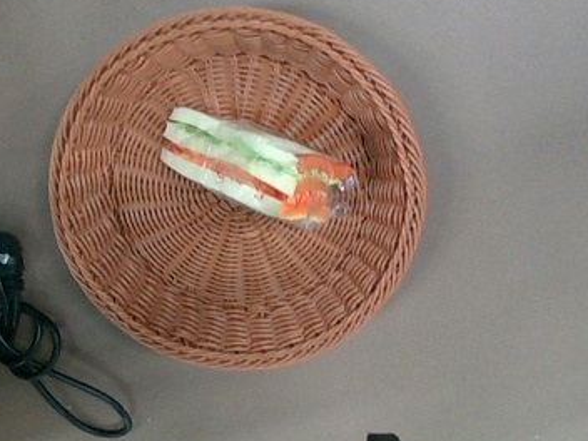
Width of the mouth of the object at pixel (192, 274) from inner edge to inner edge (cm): 27 cm
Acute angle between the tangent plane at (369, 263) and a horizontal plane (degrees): 56 deg
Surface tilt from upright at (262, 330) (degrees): 35 deg
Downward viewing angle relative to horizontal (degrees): 72 deg
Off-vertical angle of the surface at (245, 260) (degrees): 89 deg
